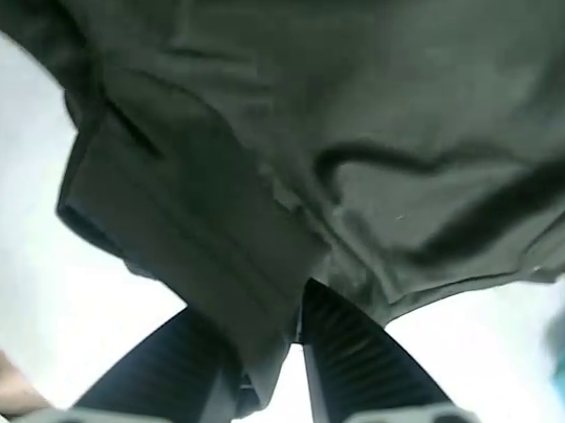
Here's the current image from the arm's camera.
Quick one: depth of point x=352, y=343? Point x=352, y=343 sits about 10.0 cm away.
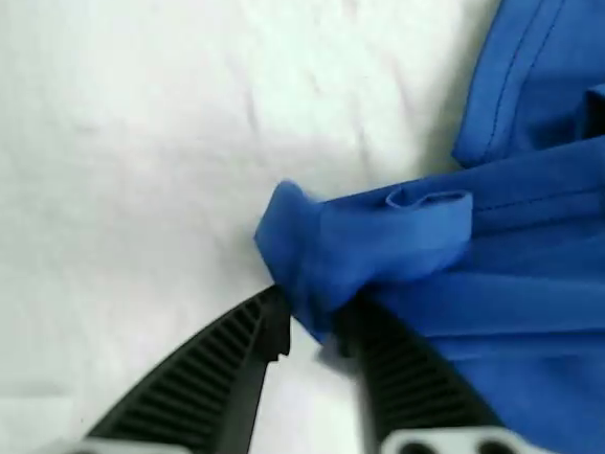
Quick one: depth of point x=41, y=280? Point x=41, y=280 sits about 17.6 cm away.
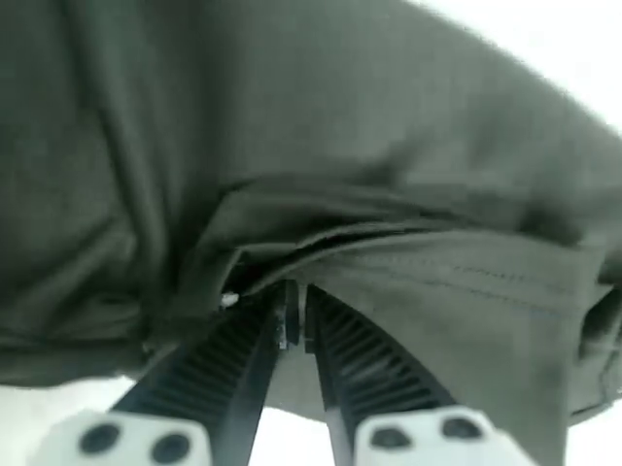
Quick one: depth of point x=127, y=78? Point x=127, y=78 sits about 12.0 cm away.
